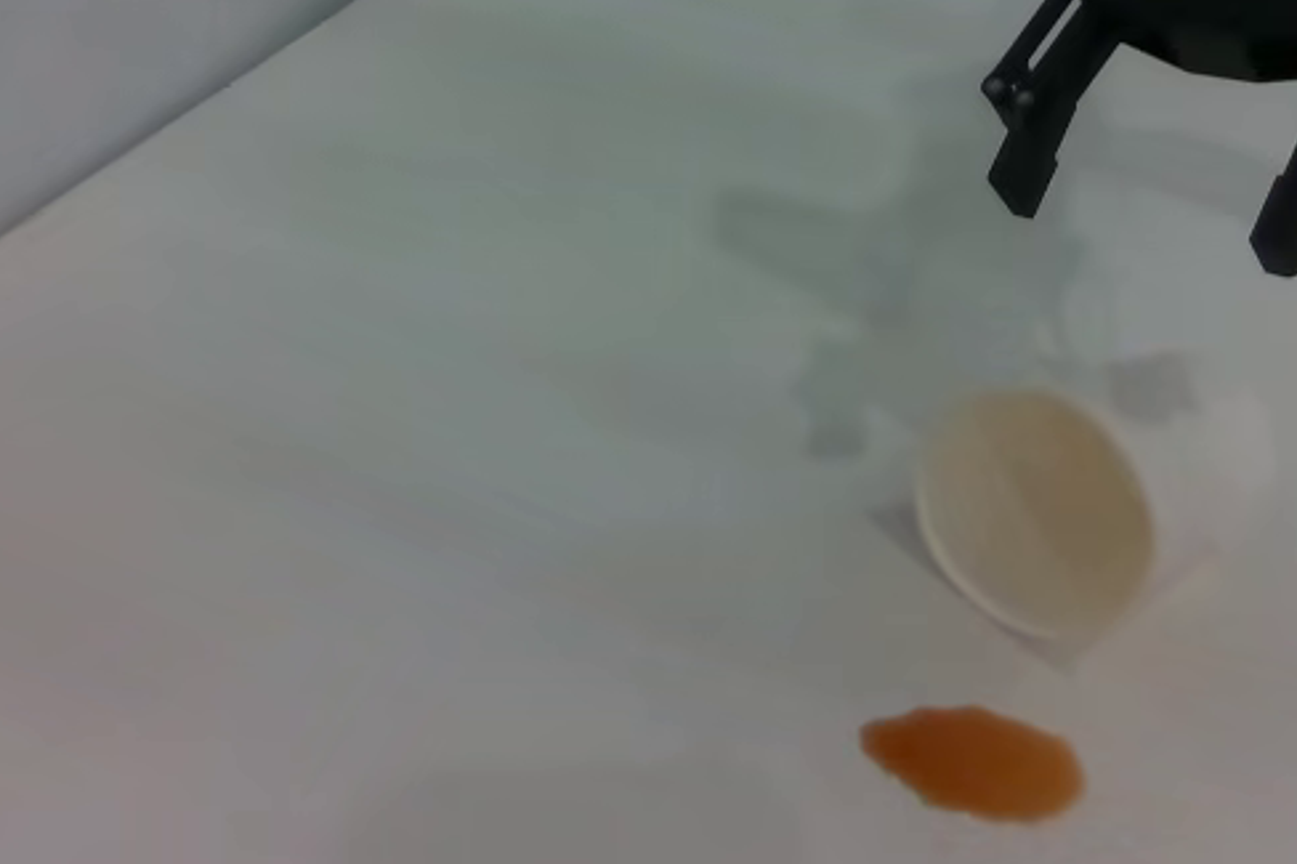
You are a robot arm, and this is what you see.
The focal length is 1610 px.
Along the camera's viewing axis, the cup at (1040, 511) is 45.0 cm out.
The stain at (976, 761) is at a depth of 39.9 cm.
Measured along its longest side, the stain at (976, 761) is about 5.4 cm.
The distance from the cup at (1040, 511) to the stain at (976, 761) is 7.9 cm.
